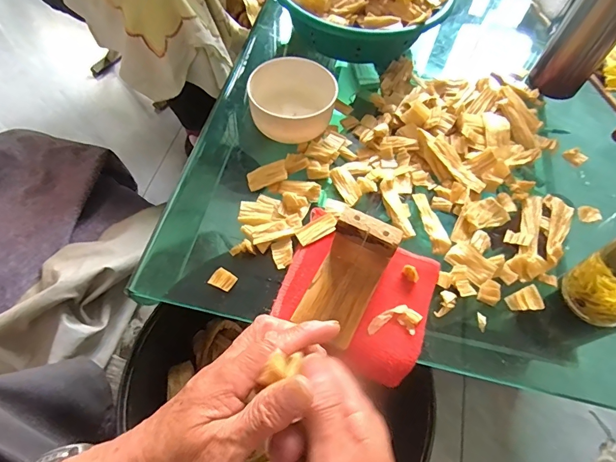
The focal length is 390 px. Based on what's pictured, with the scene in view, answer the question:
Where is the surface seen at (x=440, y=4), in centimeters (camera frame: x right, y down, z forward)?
(18.6, -31.8, 55.2)

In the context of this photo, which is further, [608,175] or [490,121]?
[608,175]

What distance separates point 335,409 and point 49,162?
0.822 m

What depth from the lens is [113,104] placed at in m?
1.121

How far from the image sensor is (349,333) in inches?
14.75

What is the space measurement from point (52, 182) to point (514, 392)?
102.3 cm

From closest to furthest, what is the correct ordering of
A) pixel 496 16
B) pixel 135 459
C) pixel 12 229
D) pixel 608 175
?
pixel 135 459, pixel 12 229, pixel 608 175, pixel 496 16

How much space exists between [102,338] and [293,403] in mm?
491

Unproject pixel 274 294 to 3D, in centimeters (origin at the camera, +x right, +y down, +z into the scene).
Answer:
(-3.5, 6.6, 40.9)

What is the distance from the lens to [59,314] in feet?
1.844

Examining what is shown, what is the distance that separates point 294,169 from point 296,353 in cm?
27.6

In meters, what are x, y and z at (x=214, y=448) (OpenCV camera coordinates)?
(-0.052, 0.120, 0.218)

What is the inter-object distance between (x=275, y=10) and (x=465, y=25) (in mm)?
679

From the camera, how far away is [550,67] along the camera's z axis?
568mm

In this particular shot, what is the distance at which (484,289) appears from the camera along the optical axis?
0.421 meters

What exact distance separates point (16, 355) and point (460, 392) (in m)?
0.767

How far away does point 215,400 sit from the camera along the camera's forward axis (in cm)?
23.2

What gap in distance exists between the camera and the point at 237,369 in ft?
0.791

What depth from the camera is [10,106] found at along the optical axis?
1.118 metres

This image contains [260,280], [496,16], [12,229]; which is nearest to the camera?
[260,280]

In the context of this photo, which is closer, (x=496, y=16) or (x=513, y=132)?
(x=513, y=132)

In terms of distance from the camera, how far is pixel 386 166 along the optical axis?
1.637 ft

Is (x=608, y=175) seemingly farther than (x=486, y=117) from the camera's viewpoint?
Yes
